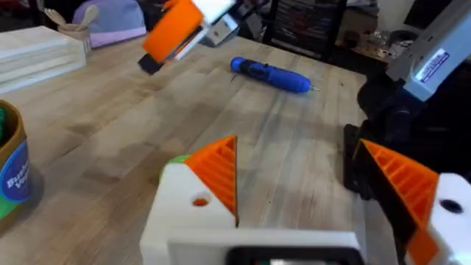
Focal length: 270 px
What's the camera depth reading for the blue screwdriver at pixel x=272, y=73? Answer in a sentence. I'd say 665 mm.
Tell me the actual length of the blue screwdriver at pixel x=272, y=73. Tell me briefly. close to 238 mm
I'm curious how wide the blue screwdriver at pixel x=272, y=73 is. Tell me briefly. 47 mm or so.
